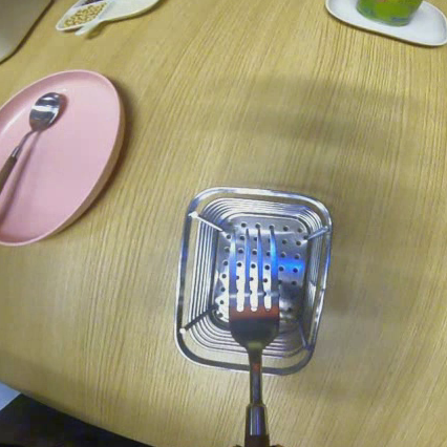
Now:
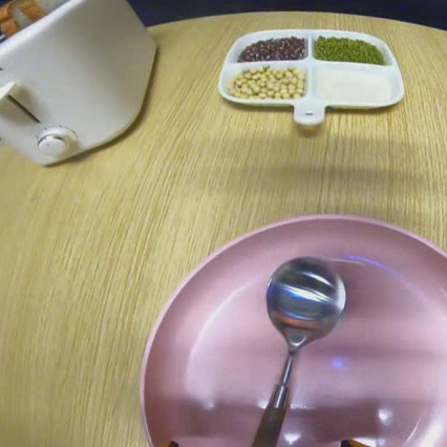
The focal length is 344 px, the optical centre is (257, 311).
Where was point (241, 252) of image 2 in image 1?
[25, 95]
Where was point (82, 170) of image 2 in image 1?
out of view
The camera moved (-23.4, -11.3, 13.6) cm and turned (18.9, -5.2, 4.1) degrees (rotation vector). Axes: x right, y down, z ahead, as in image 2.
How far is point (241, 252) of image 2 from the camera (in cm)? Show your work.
Same point in image 1: (25, 95)
Lens distortion: too large to triangulate
Estimated depth ≈ 18.6 cm
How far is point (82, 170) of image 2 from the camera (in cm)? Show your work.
Same point in image 1: out of view, so can't triangulate
Estimated depth ≈ 26.0 cm
